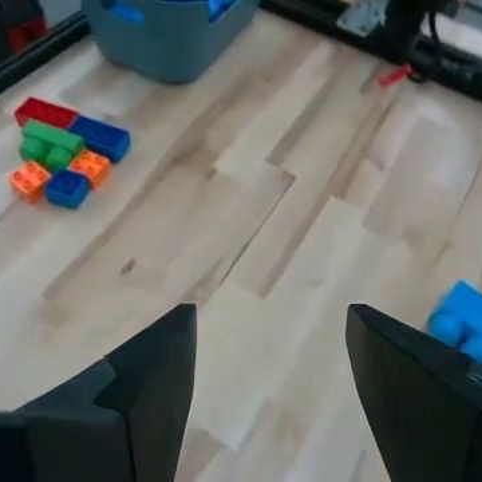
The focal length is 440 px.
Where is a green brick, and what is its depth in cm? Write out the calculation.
Position in the image: (38, 131)
Endpoints: (24, 127), (82, 147)
Span in the image = sqrt((82 - 24)^2 + (147 - 127)^2) = 61 px
Actual span ≈ 6.7 cm
Distance from the camera = focal length * actual span / span in the image = 440 * 6.7 / 61 = 48.3 cm
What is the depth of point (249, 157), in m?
0.51
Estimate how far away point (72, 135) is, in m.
0.46
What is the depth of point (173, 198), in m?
0.46
